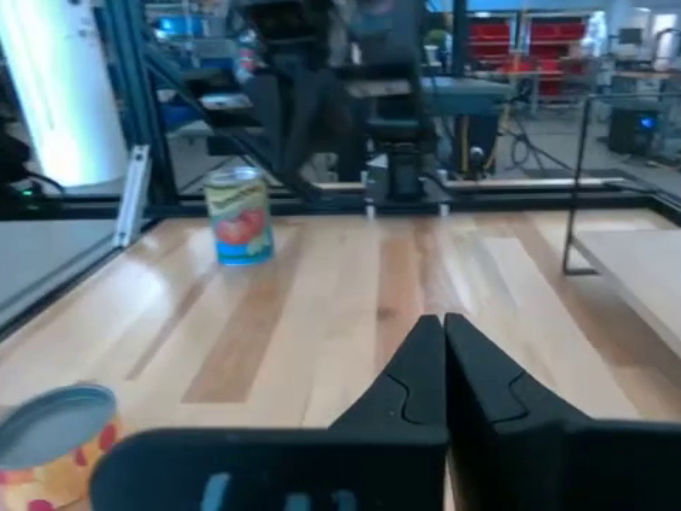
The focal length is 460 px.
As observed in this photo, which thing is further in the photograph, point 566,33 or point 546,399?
point 566,33

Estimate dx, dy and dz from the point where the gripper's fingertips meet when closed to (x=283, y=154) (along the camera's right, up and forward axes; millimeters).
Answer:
(-63, 92, 233)

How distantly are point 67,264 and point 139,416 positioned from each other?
0.321 meters

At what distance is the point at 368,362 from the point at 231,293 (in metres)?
0.186

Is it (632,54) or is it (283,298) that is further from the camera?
(632,54)

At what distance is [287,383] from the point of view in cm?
34.2

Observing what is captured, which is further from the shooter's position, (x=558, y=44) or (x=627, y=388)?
(x=558, y=44)

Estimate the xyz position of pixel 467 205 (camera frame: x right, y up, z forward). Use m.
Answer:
(0.190, 0.075, 0.672)

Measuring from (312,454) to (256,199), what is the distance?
0.504 metres

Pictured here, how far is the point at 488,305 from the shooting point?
42.3 cm

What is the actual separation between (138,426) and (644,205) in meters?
0.700

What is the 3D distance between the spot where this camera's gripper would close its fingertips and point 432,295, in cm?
34.8

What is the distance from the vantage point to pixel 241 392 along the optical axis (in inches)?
13.31

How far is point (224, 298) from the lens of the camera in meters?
0.472

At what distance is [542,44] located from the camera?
4.055 metres

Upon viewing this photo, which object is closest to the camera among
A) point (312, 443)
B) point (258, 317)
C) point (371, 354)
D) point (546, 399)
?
point (312, 443)

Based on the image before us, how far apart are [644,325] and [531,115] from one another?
14.675ft

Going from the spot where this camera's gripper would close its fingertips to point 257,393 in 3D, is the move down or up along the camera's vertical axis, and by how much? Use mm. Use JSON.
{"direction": "down", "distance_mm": 79}

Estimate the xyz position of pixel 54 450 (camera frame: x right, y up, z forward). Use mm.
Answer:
(-153, -105, 264)

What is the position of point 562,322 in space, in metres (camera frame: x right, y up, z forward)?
(0.196, -0.060, 0.387)

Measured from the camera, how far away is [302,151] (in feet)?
1.121

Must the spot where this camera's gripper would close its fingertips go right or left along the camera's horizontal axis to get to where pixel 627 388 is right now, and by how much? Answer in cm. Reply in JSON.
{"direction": "right", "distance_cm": 18.0}

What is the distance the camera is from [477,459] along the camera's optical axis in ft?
0.230

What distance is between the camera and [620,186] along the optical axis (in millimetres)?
686

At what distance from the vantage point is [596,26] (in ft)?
12.491

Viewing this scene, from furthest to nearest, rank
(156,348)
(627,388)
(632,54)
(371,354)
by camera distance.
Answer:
(632,54) > (156,348) > (371,354) > (627,388)

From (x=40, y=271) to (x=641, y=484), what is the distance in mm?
639
